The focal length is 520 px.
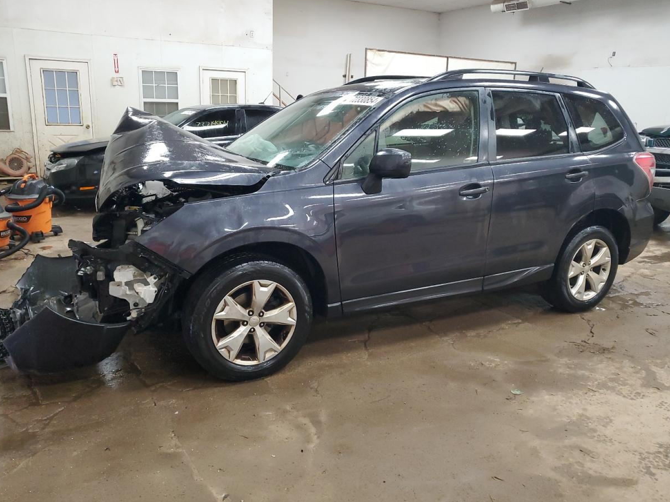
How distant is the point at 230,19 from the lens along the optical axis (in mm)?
11309

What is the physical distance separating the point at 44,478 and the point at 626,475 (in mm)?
2531

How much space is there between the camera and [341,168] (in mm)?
3059

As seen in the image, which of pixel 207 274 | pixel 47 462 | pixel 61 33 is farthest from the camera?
pixel 61 33

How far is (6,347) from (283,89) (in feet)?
45.8

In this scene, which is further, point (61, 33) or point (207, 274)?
point (61, 33)

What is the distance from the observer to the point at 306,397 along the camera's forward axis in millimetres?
2907

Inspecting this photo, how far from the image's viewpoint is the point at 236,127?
753cm

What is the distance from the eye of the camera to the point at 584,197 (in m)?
3.79

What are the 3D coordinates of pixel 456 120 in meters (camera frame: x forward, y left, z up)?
(3.44, -0.80, 0.86)

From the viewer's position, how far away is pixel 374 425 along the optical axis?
8.80ft

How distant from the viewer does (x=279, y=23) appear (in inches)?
603

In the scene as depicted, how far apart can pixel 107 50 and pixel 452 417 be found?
10.5 meters

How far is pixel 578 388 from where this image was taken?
310cm

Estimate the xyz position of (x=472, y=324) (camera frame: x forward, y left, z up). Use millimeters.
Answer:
(3958, -1037, -557)

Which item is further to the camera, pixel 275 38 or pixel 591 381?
pixel 275 38

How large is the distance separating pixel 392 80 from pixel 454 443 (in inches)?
97.4

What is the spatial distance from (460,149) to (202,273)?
1.82m

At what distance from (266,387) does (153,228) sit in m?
1.09

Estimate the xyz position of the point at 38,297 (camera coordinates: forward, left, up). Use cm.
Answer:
(337, 191, -30)

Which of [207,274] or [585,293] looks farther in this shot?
[585,293]

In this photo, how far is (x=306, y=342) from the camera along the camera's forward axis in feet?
11.7

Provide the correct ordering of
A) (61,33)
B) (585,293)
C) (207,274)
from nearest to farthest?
(207,274) → (585,293) → (61,33)
